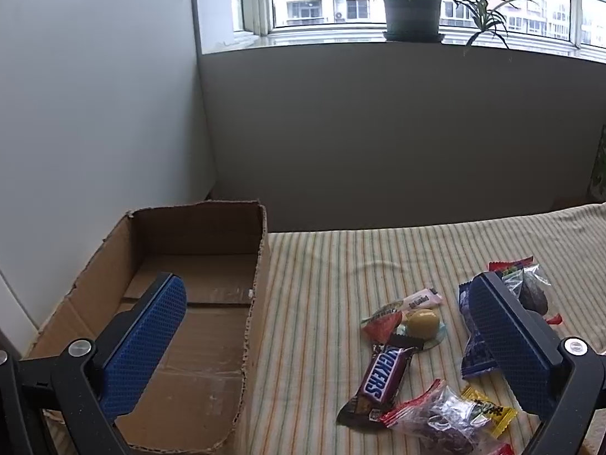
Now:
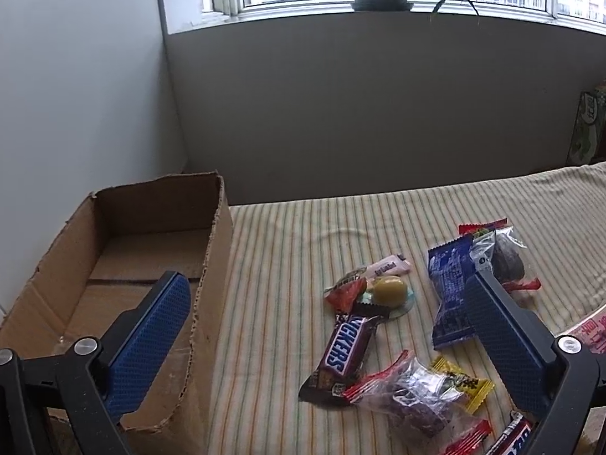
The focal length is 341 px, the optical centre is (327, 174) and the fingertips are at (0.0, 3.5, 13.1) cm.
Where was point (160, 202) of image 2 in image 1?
[199, 226]
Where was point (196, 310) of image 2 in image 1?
[247, 339]
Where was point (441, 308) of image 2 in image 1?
[471, 341]
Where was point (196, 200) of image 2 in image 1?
[236, 227]
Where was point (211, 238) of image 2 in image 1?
[257, 268]
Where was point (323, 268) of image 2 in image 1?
[360, 300]
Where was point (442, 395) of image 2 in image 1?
[471, 421]
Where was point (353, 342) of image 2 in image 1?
[390, 371]
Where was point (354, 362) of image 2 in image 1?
[391, 390]
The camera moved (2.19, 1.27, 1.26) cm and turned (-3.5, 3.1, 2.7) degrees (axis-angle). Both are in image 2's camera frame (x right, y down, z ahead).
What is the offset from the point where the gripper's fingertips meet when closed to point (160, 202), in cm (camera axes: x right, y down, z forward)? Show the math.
Match in image 1: (199, 226)
Lens distortion: too large to triangulate
Depth by eye: about 32.7 cm
Right of the camera: about -17.6 cm
Down from the camera: about 3.0 cm
Offset = (right, down, depth) - fingertips = (-17.6, 3.0, 32.7) - (0.0, 3.5, 13.1) = (-17.6, -0.5, 19.6) cm
Is that point where the fingertips would close? no
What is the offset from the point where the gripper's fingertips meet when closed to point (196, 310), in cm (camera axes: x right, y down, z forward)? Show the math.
Match in image 1: (247, 339)
Lens distortion: too large to triangulate
Depth by eye: about 17.5 cm
Right of the camera: about -7.5 cm
Down from the camera: about 7.8 cm
Offset = (right, down, depth) - fingertips = (-7.5, 7.8, 17.5) - (0.0, 3.5, 13.1) = (-7.5, 4.3, 4.4) cm
Is that point where the fingertips would close? no
